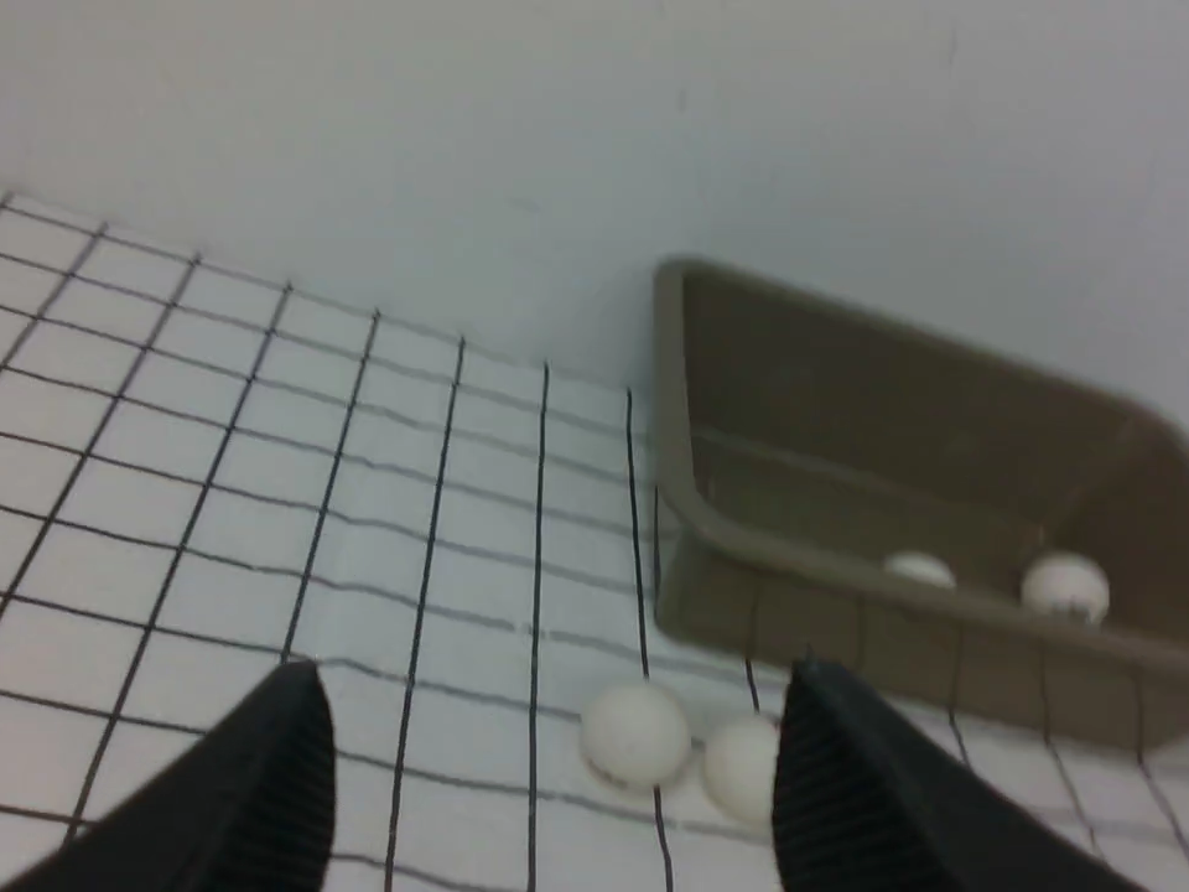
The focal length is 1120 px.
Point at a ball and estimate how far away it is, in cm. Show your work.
Location: (634, 720)
Opposite edges: (582, 754), (686, 720)
Span in the image = sqrt((686 - 582)**2 + (754 - 720)**2) = 109 px
True span ~ 3.9 cm
Distance = focal length * true span / span in the image = 1120 * 3.9 / 109 = 40.1 cm
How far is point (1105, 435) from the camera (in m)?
0.59
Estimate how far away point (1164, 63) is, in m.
0.48
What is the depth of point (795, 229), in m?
0.54
